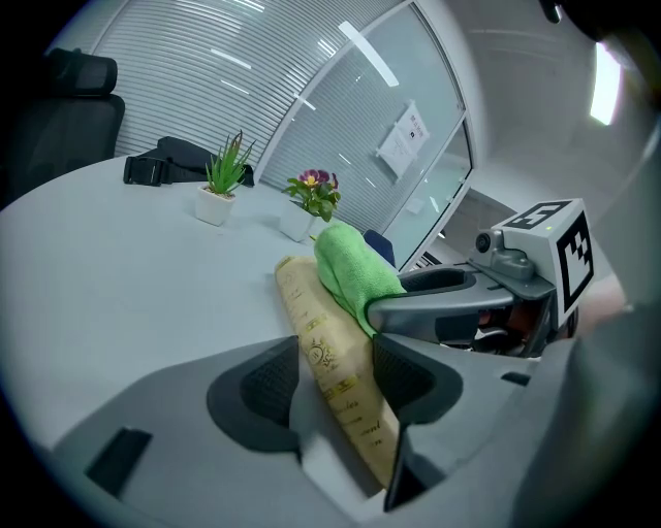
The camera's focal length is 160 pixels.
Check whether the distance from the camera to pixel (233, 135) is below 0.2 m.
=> No
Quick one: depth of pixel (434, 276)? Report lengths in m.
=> 0.139 m
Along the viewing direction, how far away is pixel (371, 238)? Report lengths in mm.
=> 1029 mm
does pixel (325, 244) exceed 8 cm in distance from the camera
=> Yes
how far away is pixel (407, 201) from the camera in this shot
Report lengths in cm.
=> 122.0 cm
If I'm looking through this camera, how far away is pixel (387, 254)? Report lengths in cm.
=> 109.3 cm
